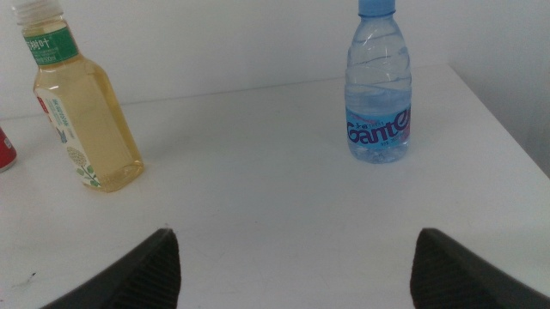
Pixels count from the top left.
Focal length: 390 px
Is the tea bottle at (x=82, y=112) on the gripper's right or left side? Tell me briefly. I'd say left.
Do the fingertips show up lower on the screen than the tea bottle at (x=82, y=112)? Yes.
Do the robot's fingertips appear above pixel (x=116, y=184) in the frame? No.
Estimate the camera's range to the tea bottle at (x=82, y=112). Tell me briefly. 0.385 m.
